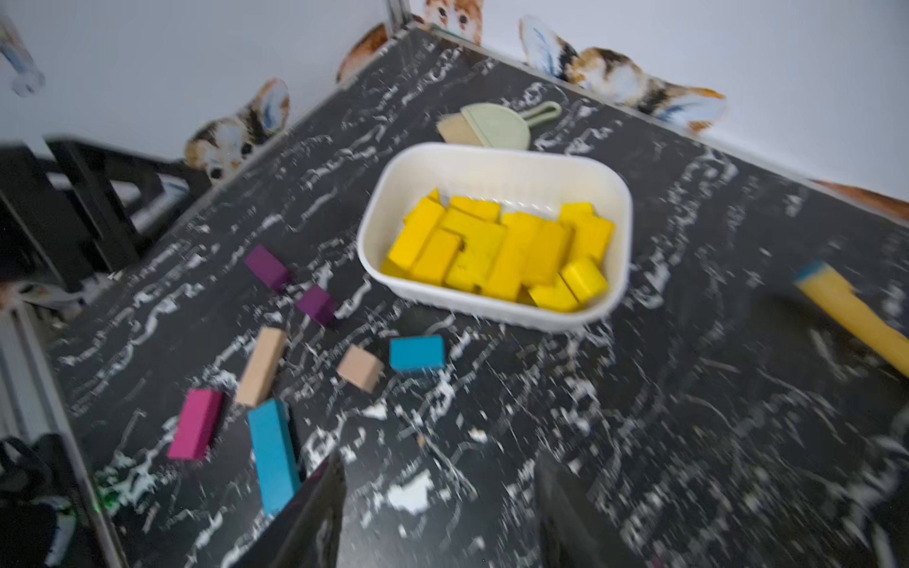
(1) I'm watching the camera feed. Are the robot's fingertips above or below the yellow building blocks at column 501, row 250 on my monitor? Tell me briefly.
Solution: The robot's fingertips appear below the yellow building blocks at column 501, row 250 in the image.
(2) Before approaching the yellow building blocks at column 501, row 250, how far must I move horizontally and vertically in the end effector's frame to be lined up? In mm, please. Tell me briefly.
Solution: Move 56 mm right and 21 mm down.
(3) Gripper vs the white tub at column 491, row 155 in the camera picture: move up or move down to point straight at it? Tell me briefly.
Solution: The gripper should go up.
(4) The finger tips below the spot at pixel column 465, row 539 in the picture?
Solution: No.
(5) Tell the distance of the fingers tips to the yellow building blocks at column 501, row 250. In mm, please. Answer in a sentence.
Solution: The yellow building blocks at column 501, row 250 is 241 mm away.
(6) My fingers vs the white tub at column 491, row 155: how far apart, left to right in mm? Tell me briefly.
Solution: 50 mm right, approximately.
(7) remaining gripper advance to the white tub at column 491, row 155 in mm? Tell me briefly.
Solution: Approx. 298 mm.
